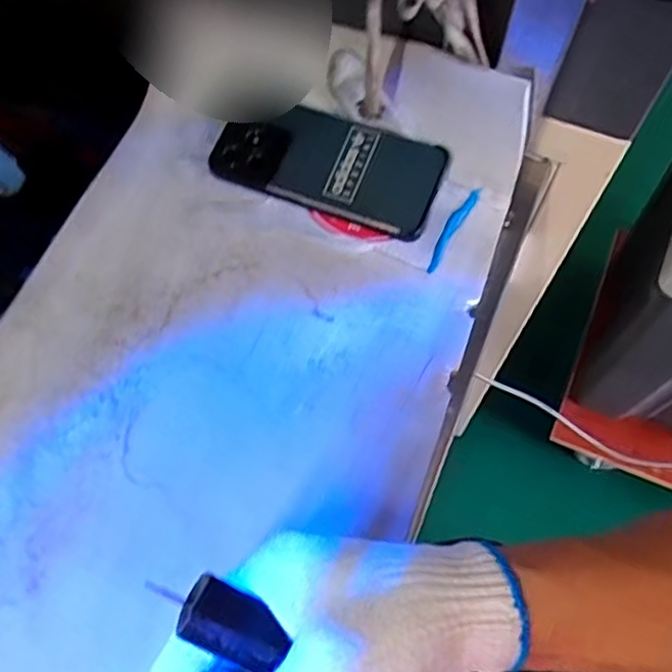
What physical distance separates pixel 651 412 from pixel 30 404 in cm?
93.4

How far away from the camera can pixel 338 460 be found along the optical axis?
426mm

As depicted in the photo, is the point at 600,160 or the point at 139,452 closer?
the point at 139,452

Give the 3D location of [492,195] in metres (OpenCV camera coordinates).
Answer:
(0.117, -0.105, 0.509)

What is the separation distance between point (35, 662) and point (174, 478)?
0.12 meters

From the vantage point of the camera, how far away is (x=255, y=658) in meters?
0.30

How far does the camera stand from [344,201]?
49.2 centimetres

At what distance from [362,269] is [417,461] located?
14.1 centimetres

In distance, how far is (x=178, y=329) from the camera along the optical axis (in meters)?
0.46

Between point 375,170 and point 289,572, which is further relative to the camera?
point 375,170

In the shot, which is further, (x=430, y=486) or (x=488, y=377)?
(x=488, y=377)

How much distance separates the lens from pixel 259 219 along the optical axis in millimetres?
498

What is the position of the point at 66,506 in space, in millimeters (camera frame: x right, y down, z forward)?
(-159, 101, 405)

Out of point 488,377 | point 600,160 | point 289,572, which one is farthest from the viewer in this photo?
point 488,377

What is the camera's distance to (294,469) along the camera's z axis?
1.379 feet

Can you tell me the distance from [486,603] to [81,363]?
0.29m

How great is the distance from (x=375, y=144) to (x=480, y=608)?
33.3 cm

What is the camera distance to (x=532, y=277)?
26.44 inches

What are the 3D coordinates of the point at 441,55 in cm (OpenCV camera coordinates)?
(7.3, -19.3, 47.1)

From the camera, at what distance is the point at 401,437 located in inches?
17.20

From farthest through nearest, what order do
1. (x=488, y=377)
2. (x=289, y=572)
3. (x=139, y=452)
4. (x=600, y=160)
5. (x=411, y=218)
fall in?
(x=488, y=377) > (x=600, y=160) > (x=411, y=218) > (x=139, y=452) > (x=289, y=572)

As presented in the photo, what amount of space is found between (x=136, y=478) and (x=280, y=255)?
18.1 cm

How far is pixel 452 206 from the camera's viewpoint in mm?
498
